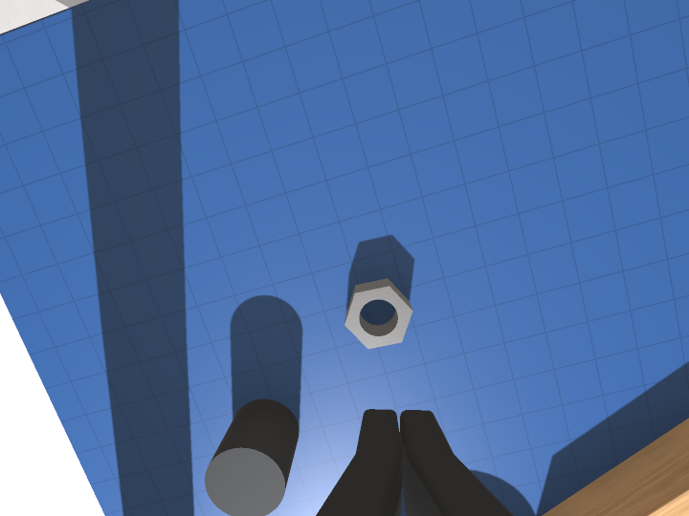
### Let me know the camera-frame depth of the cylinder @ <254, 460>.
20.8 centimeters

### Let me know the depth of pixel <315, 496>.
26.4 centimeters

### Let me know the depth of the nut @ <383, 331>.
22.9 centimeters

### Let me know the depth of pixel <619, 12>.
20.2 centimeters

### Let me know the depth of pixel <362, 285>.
23.1 centimeters

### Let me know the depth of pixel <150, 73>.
21.8 centimeters

